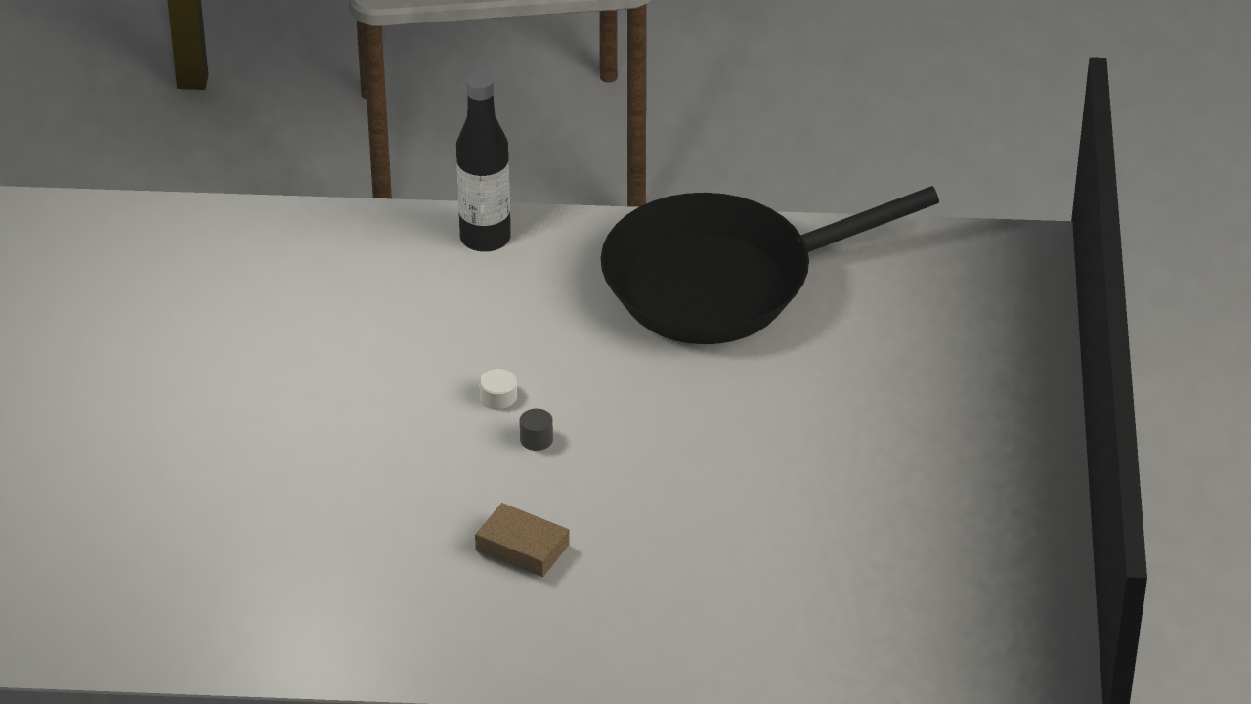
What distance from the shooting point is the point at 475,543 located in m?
3.812

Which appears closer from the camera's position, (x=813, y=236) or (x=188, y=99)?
(x=813, y=236)

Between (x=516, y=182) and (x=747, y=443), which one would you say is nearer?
(x=747, y=443)

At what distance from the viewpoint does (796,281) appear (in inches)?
161.47

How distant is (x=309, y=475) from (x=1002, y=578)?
0.762 m

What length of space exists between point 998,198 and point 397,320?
5.277 ft

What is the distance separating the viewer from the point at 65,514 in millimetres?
3860

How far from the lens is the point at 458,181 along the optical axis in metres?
4.133

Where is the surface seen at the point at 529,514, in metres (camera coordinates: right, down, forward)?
(-0.103, 0.174, 3.824)

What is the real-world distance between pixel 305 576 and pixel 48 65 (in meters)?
2.115

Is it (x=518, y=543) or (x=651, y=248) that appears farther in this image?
(x=651, y=248)

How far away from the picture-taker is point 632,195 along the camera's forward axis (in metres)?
5.334

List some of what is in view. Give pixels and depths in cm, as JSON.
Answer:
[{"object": "cylinder", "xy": [497, 388], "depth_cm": 397.0}, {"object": "pan", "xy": [720, 261], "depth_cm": 416.2}]

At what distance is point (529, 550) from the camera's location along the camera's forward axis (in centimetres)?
378.4

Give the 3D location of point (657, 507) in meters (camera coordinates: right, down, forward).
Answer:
(0.034, 0.169, 3.867)

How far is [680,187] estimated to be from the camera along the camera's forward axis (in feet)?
17.966

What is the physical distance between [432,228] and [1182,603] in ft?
4.115

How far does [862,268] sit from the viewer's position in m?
4.159
